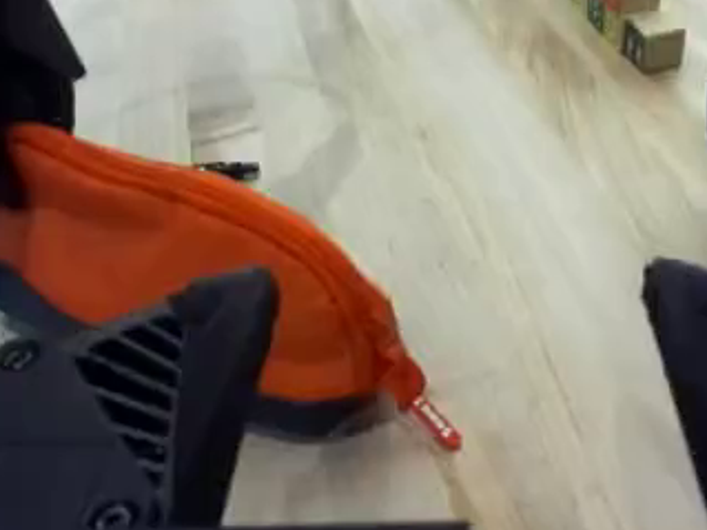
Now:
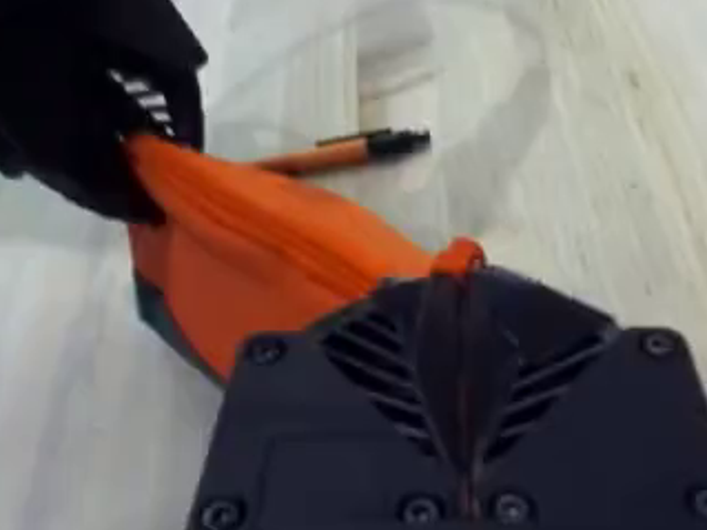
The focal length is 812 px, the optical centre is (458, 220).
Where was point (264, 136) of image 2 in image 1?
hidden
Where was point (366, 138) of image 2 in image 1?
[204, 166]
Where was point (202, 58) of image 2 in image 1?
[81, 73]
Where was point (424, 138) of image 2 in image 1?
[254, 170]
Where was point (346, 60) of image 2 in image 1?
[178, 116]
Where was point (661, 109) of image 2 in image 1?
[444, 153]
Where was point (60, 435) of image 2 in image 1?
out of view
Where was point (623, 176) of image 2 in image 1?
[418, 194]
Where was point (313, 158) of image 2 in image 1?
hidden
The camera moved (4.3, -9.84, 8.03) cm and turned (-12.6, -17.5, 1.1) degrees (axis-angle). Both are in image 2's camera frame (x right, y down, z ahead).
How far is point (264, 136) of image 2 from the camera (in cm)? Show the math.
Match in image 1: hidden, so can't triangulate
Estimated depth ≈ 45.7 cm
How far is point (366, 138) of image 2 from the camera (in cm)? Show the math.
Match in image 1: (204, 166)
Lens distortion: small
With the camera's turn undone = (204, 166) rotated by (12.6, 17.5, -1.1) degrees = (453, -11)
Disparity in y = -11 - 138 = -149 px
Pixels from centre = -11 - 220 = -231 px
Depth = (focal length × move down - pixels from centre × move ahead) / disparity = (812 × (-9.84) - (-231) × 8.03) / (-149) = (-7990.08 - (-1854.93)) / (-149) = -6135.15 / (-149) = 41.2 cm
